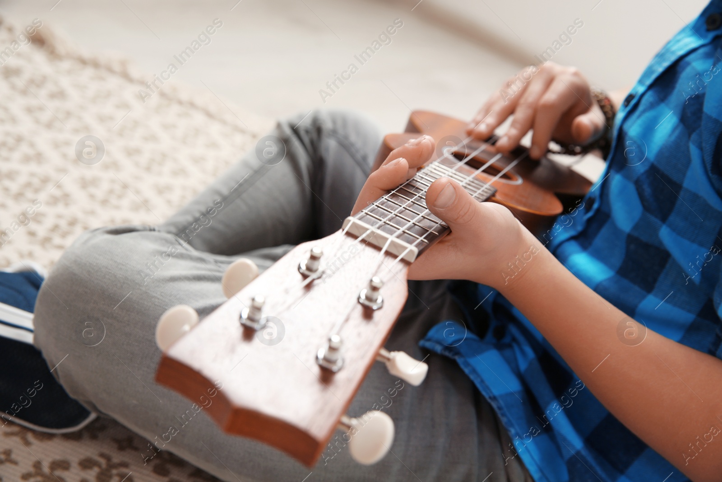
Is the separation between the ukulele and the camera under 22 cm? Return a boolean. false
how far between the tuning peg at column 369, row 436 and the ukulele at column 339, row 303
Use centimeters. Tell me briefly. Around 5.7 cm.
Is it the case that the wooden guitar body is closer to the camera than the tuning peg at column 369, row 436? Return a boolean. false
